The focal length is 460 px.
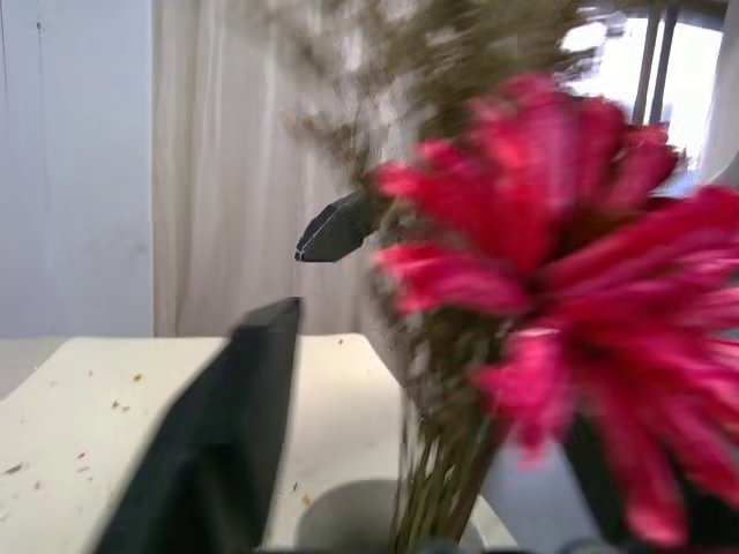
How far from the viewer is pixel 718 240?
0.232 ft

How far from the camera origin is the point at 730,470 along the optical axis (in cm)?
6.0

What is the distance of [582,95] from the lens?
0.087m

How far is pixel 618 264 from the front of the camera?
0.074m

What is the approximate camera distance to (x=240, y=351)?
3.03 inches

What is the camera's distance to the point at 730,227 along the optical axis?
7.0 cm

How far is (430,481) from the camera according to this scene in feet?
0.437

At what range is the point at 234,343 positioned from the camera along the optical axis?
79 millimetres

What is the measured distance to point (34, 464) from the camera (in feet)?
1.136
